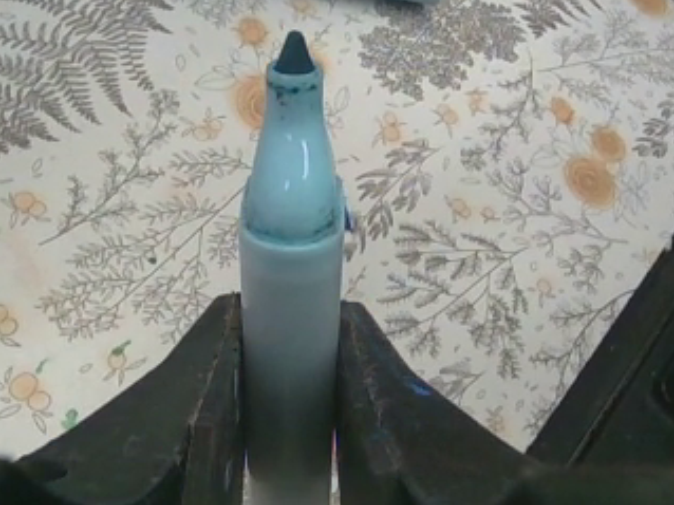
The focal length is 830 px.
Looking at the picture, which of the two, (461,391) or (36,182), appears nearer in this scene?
(36,182)

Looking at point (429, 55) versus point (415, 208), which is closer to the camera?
point (415, 208)

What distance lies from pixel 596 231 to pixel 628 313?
0.06 metres

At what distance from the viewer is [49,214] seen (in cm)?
40.3

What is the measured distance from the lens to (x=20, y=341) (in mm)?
372

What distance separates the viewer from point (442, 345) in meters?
0.45

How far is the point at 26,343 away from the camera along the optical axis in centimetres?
37.2

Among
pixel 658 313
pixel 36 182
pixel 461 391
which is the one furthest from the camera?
pixel 658 313

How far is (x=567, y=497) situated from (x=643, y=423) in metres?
0.48

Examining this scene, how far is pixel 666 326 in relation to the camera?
1.693 ft

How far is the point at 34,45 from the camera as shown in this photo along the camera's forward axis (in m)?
0.44

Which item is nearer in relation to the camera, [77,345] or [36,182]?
[77,345]

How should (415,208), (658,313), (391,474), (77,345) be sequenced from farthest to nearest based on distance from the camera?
1. (658,313)
2. (415,208)
3. (77,345)
4. (391,474)

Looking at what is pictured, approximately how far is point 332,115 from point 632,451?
0.836 ft

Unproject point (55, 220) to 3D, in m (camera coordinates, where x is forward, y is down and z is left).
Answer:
(0.403, -0.016, 0.139)

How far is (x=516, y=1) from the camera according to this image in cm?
60.9

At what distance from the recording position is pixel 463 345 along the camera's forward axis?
1.500 ft

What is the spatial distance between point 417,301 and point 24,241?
0.21m

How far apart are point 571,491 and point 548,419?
17.45 inches

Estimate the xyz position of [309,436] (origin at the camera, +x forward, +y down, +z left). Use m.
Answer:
(0.128, 0.028, 0.004)

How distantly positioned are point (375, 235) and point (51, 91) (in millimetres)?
193

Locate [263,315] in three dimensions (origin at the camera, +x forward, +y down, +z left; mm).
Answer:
(116, 9, 10)

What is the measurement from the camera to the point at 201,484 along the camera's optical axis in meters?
0.07
